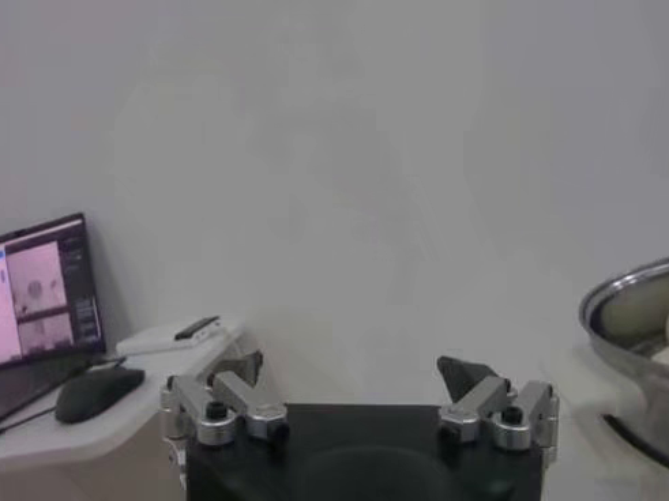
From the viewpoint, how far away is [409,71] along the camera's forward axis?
666 mm

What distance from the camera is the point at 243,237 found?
2.515ft

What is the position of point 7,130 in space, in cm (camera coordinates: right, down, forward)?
(-62.9, -23.1, 85.7)

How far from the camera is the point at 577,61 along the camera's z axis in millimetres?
609

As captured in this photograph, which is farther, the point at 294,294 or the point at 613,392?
the point at 294,294

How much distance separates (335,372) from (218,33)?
0.589 metres

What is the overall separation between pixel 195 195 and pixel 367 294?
0.342m

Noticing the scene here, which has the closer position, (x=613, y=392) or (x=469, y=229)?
(x=613, y=392)

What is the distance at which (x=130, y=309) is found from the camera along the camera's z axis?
838 millimetres

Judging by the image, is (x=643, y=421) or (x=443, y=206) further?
(x=443, y=206)

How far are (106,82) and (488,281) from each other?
0.731 m

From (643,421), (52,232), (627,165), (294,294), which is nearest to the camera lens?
(643,421)

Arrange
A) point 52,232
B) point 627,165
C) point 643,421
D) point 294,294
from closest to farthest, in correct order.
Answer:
point 643,421 < point 627,165 < point 294,294 < point 52,232

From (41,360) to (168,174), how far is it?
0.426 meters

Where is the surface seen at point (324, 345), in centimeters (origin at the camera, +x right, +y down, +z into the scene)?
(-1.6, 15.9, 75.5)

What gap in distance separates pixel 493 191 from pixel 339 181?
233mm

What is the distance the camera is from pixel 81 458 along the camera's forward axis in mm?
445

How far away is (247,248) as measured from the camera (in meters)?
0.768

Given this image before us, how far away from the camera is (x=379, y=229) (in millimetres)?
710

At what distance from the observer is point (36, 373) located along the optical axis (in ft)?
2.464

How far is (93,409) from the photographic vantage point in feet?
1.671

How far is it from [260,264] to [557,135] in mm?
495

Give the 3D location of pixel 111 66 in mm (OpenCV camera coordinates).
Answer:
(-392, -323, 785)
